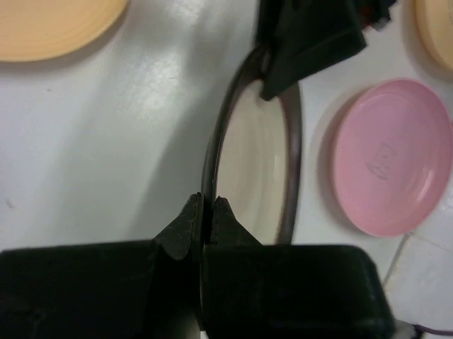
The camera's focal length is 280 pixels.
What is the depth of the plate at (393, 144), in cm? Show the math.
Real span ≈ 20.1 cm
Edges: (392, 80), (392, 235)
Apparent span = 235 − 80 = 155 px
Depth = focal length × real span ÷ apparent span = 280 × 20.1 ÷ 155 = 36.3 cm
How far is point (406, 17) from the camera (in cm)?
34.4
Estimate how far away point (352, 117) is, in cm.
33.5
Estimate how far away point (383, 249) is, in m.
0.38
